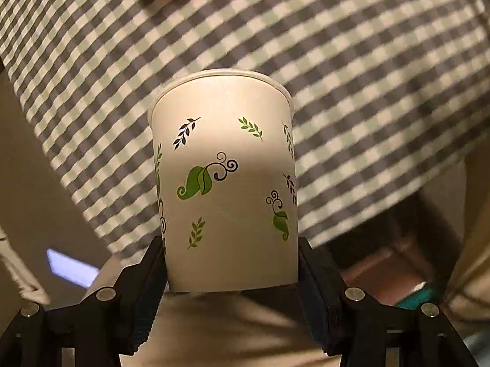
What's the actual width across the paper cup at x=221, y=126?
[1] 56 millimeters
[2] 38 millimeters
1
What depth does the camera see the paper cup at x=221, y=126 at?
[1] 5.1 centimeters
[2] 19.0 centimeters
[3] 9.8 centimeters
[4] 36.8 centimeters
3
